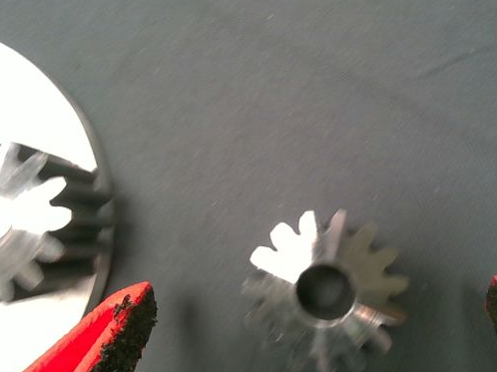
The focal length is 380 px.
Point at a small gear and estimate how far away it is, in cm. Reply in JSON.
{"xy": [320, 288], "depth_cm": 11.4}
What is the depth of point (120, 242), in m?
0.12
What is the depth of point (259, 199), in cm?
12.4
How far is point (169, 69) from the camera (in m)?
0.13
